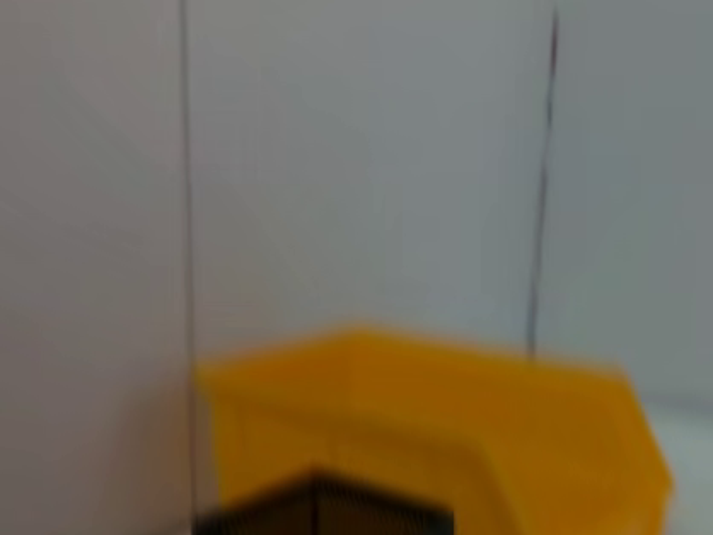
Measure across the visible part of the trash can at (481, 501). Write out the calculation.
Actual size ≈ 23.8 cm
Edge pixels: (214, 457), (662, 532)
Size in the image = sqrt((662 - 214)^2 + (532 - 457)^2) = 454 px
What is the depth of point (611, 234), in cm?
85.7
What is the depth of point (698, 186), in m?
0.804
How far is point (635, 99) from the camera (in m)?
0.816
